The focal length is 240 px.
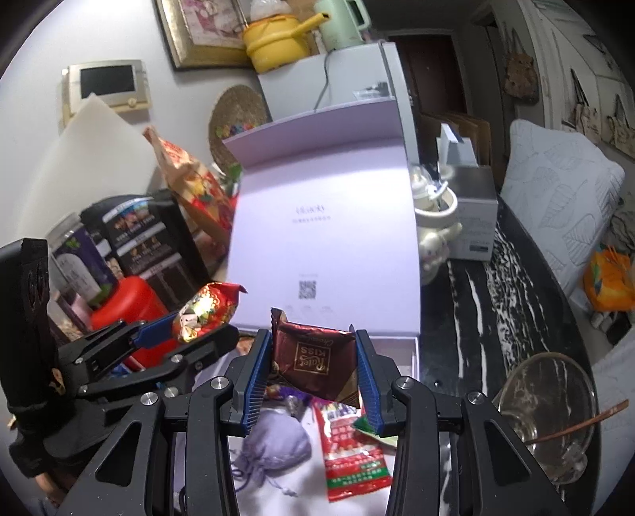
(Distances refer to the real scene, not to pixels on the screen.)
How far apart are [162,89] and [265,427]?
2.463ft

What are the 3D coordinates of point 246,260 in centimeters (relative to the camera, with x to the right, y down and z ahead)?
(-7.9, -1.3, 28.6)

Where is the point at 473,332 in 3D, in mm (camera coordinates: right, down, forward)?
(194, 73, 242)

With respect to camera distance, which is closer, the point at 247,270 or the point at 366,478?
the point at 366,478

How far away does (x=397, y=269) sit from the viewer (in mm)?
220

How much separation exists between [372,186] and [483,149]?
816 millimetres

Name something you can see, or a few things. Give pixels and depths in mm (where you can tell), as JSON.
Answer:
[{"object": "grey box", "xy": [474, 214], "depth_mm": 285}, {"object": "dark marble table", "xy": [488, 318], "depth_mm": 248}, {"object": "white figurine", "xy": [433, 230], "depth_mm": 251}, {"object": "spoon", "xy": [582, 421]}, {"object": "dark brown Kiss chocolate packet", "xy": [316, 363], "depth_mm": 107}]

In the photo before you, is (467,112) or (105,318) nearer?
(105,318)

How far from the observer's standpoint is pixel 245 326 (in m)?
0.268

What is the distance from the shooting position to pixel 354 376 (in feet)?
0.343

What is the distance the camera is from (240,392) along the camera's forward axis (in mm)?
71

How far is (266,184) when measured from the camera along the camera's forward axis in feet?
0.987

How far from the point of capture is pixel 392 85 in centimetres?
60.4

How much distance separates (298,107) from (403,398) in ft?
3.024

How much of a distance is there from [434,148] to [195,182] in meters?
1.018

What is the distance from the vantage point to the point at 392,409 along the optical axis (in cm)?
6.7

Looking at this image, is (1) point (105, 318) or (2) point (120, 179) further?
(2) point (120, 179)

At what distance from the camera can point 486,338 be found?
0.752ft
